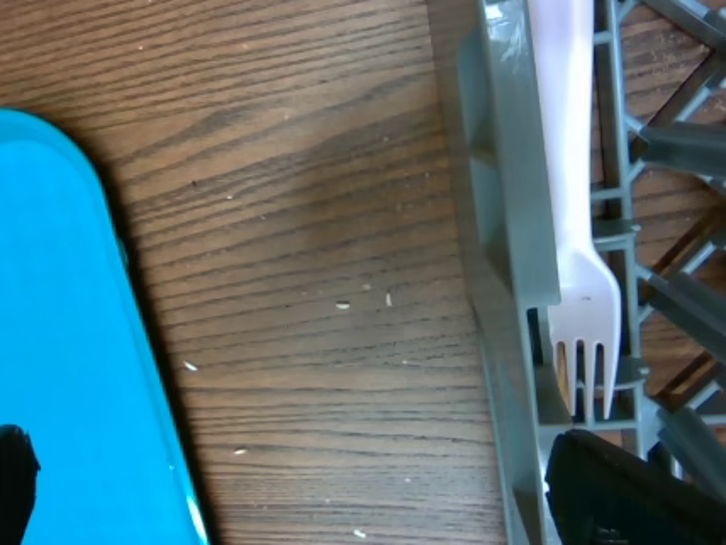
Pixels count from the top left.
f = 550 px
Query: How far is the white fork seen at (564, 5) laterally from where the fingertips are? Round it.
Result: Estimate: 8 cm to the right.
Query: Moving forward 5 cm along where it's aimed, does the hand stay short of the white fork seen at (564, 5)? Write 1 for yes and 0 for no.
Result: 1
